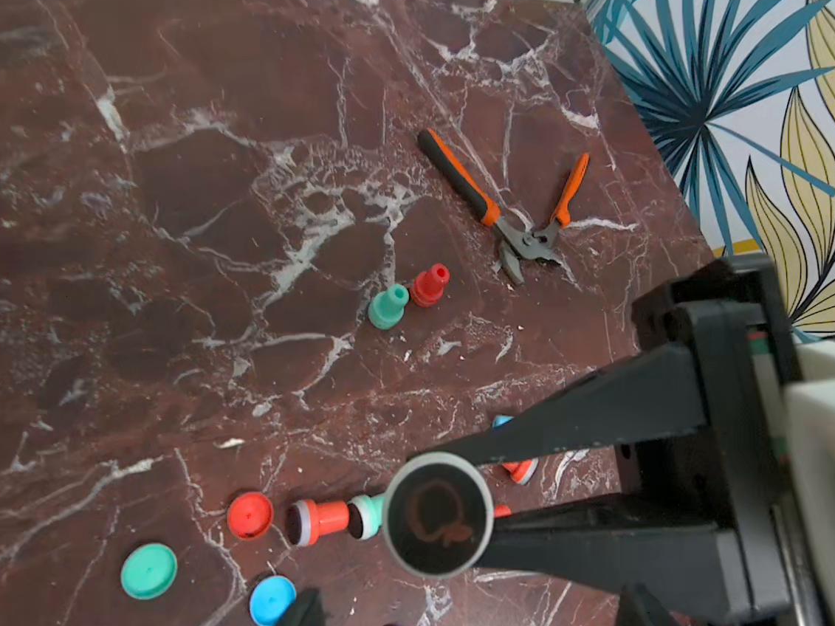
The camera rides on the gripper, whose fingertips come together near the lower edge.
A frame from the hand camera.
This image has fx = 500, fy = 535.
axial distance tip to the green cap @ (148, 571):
0.13m
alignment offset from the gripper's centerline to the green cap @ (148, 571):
Left: 0.19m, then down: 0.16m
